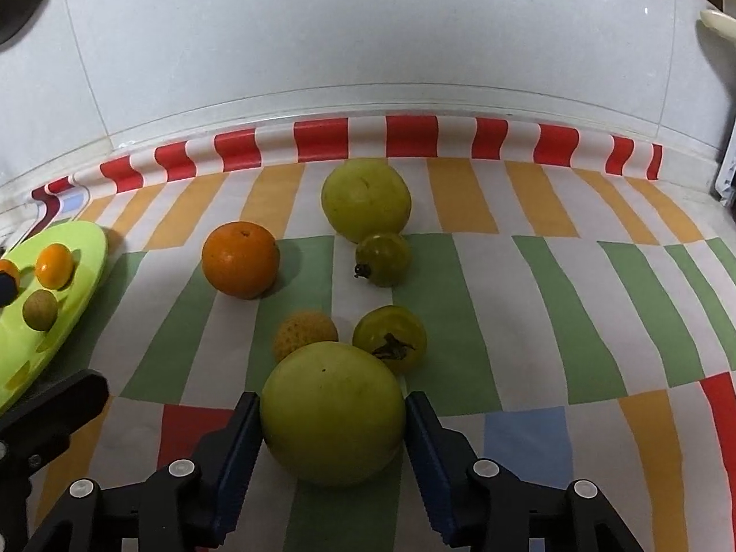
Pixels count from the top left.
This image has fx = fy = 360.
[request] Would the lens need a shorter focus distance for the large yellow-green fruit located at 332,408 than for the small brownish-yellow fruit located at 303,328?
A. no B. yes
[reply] B
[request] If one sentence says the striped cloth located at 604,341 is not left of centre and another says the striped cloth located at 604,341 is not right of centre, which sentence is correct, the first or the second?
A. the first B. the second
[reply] A
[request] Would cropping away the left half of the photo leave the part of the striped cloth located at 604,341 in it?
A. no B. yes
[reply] B
